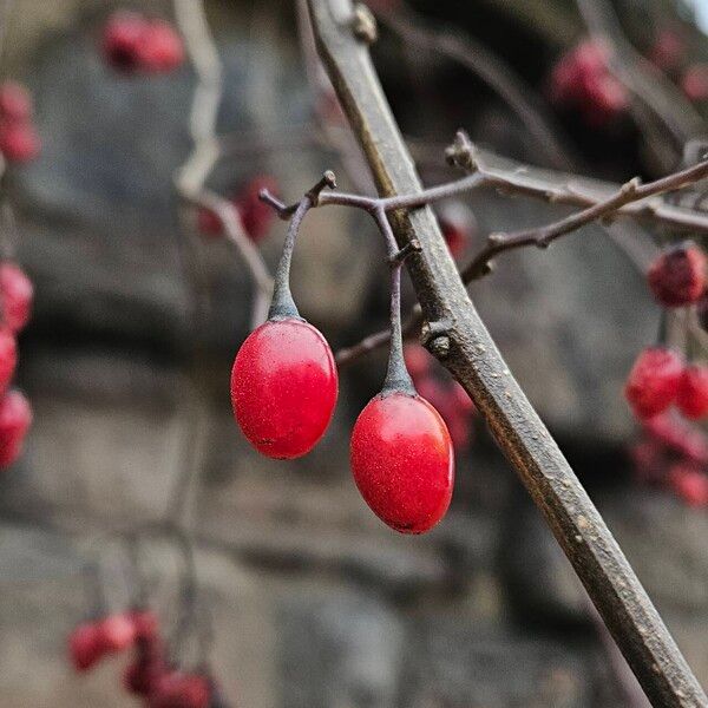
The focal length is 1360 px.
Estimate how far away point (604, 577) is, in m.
0.101
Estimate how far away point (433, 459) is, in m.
0.103
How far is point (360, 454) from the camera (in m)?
0.104
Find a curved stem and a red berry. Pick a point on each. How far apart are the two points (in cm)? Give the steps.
Curved stem: pixel (395, 349), depth ≈ 10.7 cm
Red berry: pixel (284, 387), depth ≈ 10.3 cm
Gap in the image plane ≈ 0.9 cm
Depth gap = 10.7 - 10.3 = 0.4 cm
Straight-line distance = √(gap in the image plane² + depth gap²) = √(0.9² + 0.4²) = 1.0 cm
